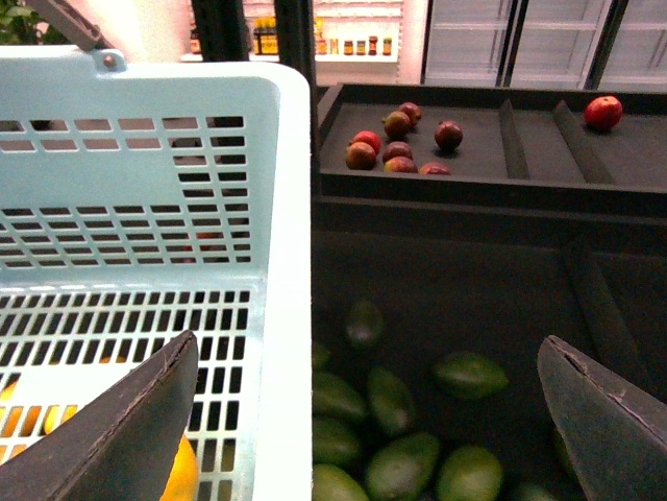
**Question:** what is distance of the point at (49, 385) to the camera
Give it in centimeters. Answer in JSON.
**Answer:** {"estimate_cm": 30.7}

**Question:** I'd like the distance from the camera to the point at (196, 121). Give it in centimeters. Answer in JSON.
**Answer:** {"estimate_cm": 26.7}

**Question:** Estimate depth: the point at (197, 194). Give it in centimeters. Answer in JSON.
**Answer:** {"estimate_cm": 30.9}

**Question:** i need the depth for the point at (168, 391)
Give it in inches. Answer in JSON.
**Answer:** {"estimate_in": 3.3}

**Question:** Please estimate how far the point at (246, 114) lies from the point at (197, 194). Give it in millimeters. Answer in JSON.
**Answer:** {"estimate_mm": 77}

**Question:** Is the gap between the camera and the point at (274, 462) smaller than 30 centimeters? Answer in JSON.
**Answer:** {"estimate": true}

